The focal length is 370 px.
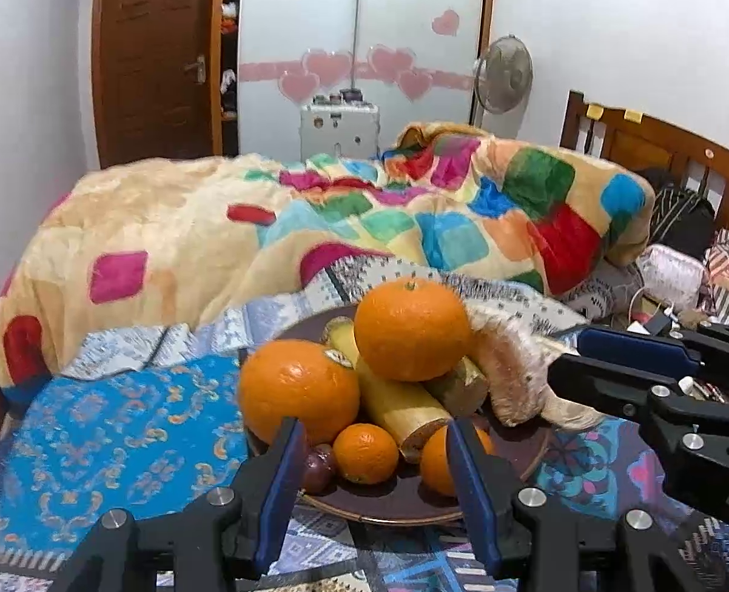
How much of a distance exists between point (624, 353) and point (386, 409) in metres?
0.12

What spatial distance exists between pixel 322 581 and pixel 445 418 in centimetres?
10.3

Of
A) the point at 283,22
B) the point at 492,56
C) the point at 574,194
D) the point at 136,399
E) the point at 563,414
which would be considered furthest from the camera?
the point at 283,22

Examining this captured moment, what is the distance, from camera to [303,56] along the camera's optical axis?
5.432 feet

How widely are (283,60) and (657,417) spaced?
207.6 cm

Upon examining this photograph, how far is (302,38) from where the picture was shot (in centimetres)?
160.0

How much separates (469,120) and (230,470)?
7.517 ft

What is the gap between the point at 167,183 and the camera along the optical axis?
0.67m

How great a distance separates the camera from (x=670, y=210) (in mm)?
809

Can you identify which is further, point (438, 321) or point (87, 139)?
point (87, 139)

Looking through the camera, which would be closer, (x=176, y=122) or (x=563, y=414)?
(x=563, y=414)

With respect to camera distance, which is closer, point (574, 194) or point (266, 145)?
point (574, 194)

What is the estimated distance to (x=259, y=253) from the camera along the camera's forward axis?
46.4 centimetres

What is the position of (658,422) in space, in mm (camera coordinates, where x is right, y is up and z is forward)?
(89, -36, 82)

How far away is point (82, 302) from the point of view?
0.41m

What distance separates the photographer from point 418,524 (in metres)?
0.14

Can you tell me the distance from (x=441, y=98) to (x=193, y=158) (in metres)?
1.63

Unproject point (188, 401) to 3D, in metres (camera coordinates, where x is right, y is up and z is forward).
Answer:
(-0.122, -0.070, 0.229)

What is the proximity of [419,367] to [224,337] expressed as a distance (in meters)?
0.27

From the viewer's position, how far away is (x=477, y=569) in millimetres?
138

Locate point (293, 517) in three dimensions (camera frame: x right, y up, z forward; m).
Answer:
(-0.038, -0.113, 0.166)

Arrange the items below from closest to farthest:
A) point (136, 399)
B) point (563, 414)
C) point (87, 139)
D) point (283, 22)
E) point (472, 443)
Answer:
point (472, 443) < point (563, 414) < point (136, 399) < point (283, 22) < point (87, 139)

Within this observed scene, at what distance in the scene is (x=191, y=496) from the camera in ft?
0.56
